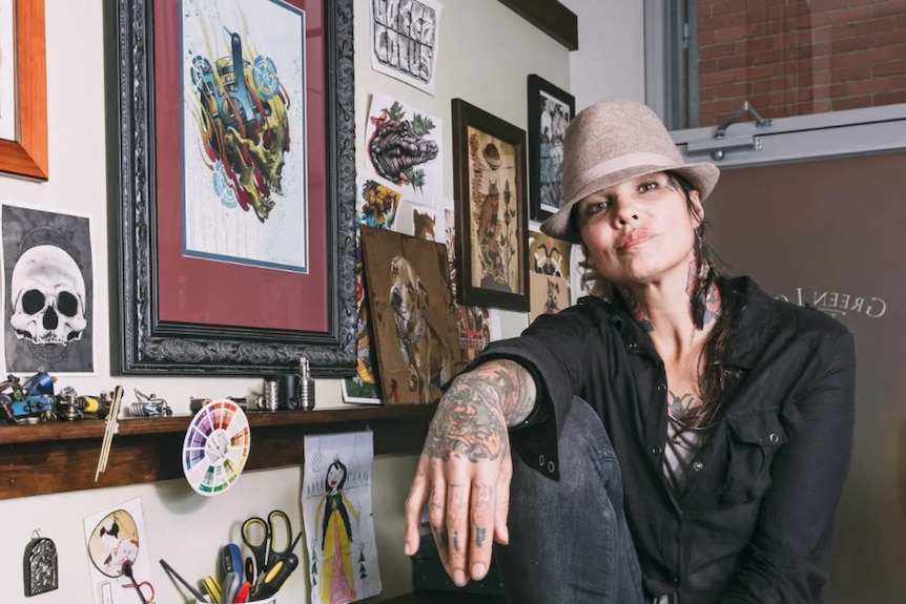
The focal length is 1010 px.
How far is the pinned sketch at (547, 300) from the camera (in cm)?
281.1
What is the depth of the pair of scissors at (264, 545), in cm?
171.0
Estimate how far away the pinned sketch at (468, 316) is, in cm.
233.4
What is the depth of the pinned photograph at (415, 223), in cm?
219.3
